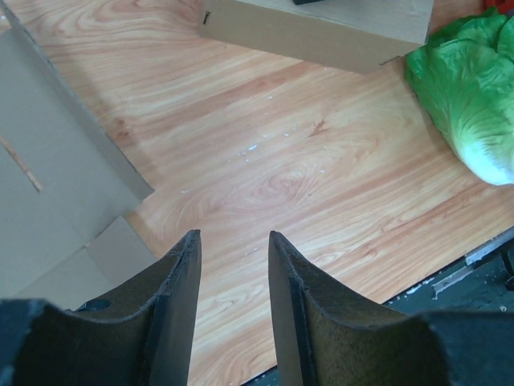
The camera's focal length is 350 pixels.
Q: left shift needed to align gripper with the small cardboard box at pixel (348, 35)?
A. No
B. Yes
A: A
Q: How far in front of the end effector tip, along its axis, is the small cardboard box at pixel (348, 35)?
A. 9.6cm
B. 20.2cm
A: B
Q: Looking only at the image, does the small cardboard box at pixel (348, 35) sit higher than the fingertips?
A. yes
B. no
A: A
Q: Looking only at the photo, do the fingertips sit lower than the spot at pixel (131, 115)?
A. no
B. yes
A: B
